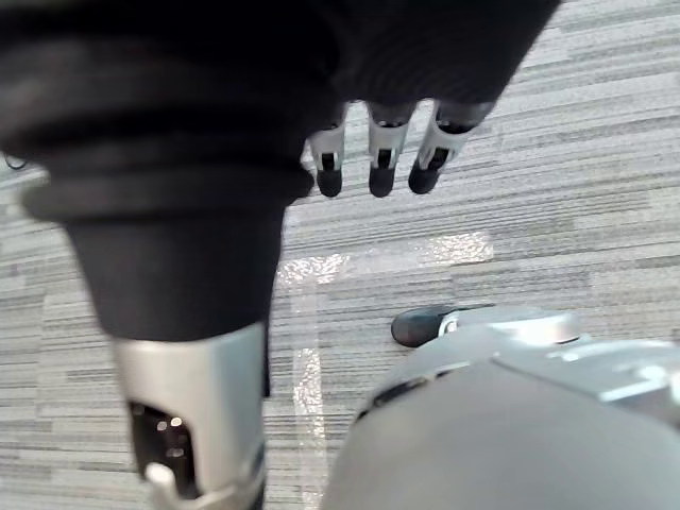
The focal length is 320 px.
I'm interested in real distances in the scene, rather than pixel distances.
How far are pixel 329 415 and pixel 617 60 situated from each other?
0.78 meters

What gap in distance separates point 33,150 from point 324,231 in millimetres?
540

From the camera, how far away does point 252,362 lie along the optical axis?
94 mm

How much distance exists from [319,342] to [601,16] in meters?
0.77

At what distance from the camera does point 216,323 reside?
0.09m

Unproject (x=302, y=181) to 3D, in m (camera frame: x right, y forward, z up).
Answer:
(-0.006, 0.070, 0.019)

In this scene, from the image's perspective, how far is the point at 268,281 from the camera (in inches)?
3.70

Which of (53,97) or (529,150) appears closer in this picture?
(53,97)

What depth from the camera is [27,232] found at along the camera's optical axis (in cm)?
80.0

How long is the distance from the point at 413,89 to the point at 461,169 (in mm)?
549

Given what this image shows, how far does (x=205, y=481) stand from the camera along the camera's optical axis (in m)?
0.09

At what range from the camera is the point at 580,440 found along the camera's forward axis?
9.8 centimetres

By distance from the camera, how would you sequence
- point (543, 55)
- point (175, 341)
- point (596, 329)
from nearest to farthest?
point (175, 341)
point (596, 329)
point (543, 55)

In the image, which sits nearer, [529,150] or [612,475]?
[612,475]

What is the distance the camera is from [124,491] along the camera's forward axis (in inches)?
23.96

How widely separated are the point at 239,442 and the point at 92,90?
0.10 metres

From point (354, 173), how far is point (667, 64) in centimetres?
55.4

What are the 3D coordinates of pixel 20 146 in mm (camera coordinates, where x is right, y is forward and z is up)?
(-64, 66, 25)

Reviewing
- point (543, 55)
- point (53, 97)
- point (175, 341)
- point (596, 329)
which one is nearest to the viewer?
point (53, 97)

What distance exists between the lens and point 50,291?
74.5 centimetres

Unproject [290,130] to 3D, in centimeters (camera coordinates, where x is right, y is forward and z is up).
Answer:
(-0.7, 6.0, 2.6)

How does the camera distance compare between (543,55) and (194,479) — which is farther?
(543,55)

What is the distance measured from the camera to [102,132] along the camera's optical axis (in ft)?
0.21
